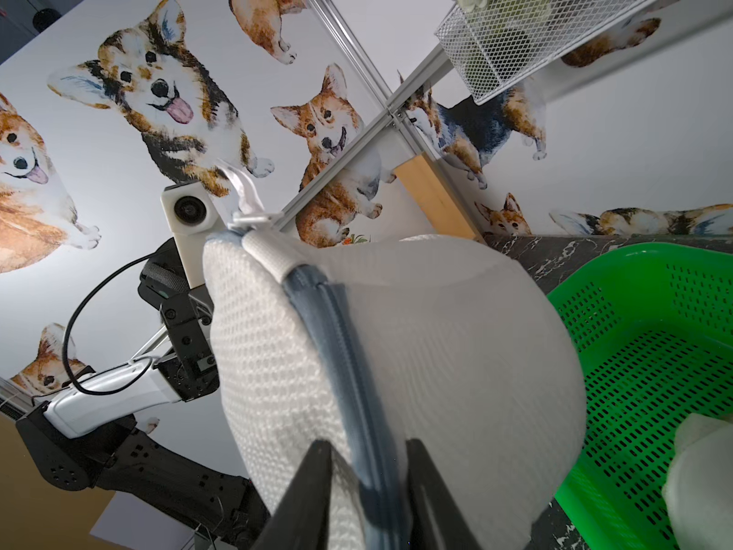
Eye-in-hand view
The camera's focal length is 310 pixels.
Quick one: depth of pixel (369,512)? Report lengths in centimetres.
~7 cm
please estimate depth for pixel (94,329)
Report lengths in centimetres.
~68 cm
Please tell me the depth of pixel (22,184) as seen from the camera. Report lengths in centimetres.
~62 cm
